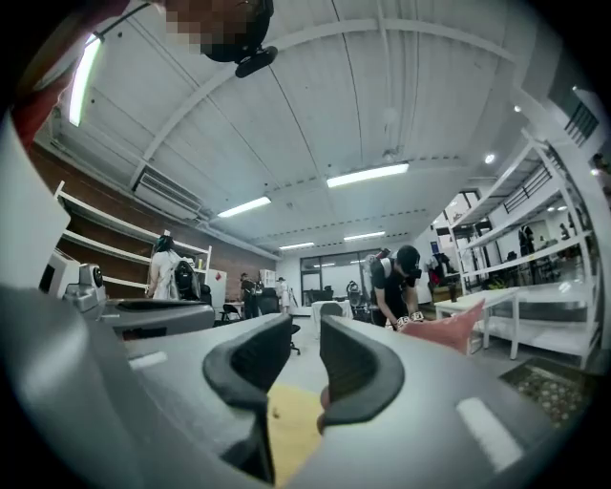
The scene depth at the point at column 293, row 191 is 2.4m.
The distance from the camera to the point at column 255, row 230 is 4.0m.
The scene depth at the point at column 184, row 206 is 2.2m.
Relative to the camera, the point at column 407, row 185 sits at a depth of 2.4m.
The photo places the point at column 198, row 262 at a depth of 2.4m.
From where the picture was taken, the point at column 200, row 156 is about 1.6m away.
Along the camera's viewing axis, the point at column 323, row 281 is 5.2m out.
